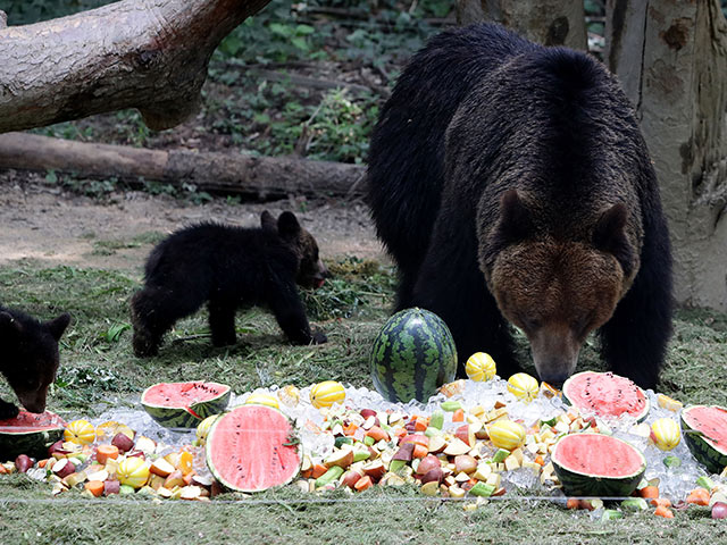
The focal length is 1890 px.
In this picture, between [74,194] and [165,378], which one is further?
[74,194]

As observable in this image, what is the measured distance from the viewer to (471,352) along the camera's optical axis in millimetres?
11586

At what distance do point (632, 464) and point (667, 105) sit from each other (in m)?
8.25

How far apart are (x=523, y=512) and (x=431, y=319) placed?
111 inches

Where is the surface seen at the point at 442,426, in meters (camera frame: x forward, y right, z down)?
(8.70, 0.36, 0.71)

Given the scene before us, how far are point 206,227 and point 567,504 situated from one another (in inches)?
239

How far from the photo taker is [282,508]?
290 inches

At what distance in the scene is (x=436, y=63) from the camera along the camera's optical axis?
43.8 ft

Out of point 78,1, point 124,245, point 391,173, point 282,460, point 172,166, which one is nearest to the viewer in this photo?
point 282,460

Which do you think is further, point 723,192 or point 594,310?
point 723,192

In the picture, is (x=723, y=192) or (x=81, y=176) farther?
(x=81, y=176)

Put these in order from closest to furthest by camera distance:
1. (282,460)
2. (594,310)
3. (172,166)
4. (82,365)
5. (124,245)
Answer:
(282,460), (594,310), (82,365), (124,245), (172,166)

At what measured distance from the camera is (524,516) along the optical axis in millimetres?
7297

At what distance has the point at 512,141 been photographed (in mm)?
10773

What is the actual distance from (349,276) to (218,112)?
1050 cm

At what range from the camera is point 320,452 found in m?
8.26

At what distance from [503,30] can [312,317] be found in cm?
317

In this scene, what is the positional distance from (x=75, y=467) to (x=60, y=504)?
2.76ft

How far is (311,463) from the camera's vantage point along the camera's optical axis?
26.2 ft

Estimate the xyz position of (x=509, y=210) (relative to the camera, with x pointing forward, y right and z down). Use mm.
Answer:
(9664, 748, -317)

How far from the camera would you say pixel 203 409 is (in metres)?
8.84

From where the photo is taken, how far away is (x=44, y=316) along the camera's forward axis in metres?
13.9

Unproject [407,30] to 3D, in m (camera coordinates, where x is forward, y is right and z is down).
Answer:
(31.17, 0.72, -4.01)
